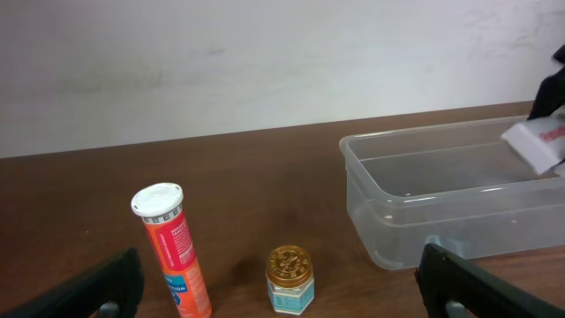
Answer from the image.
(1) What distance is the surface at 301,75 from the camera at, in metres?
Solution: 0.586 m.
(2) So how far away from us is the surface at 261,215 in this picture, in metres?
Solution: 0.381 m.
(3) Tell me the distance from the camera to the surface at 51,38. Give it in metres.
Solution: 0.500 m.
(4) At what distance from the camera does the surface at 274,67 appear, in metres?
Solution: 0.572 m.
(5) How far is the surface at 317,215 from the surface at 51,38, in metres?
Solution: 0.550 m.
